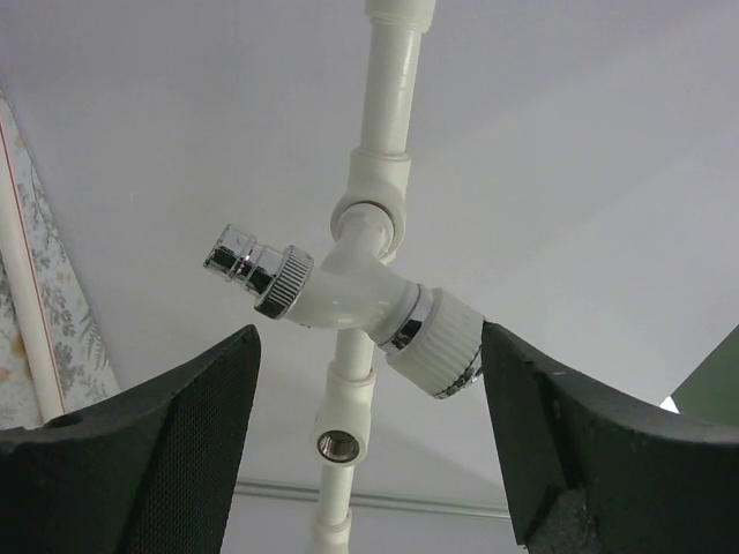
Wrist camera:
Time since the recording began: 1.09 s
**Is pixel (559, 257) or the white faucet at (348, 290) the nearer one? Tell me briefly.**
Closer: the white faucet at (348, 290)

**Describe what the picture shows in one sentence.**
A gripper's two dark fingers are near a white tap with a shiny nozzle, fitted to a white pipe in front of a pale panel.

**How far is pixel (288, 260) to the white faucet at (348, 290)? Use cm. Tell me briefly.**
It comes to 2.6 centimetres.

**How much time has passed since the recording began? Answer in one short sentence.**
1.09 s have passed since the recording began.

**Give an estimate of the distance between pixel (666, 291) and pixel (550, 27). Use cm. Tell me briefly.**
Looks like 39.5 centimetres.

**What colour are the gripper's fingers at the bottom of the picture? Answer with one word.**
Black

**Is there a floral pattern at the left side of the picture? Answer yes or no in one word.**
Yes

